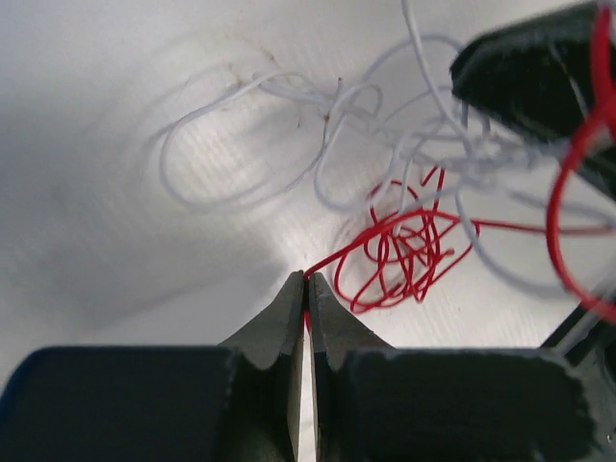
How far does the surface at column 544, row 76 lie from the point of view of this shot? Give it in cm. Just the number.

7.8

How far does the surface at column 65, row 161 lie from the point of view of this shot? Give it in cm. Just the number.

12.6

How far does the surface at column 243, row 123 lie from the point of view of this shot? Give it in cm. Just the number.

14.9

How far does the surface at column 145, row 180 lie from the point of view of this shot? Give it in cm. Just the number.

13.7

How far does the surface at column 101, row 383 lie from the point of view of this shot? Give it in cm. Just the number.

3.2

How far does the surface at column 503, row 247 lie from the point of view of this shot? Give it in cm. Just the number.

22.2

